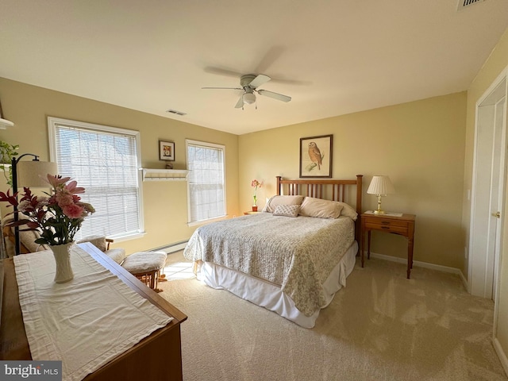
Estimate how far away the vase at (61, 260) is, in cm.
108.3
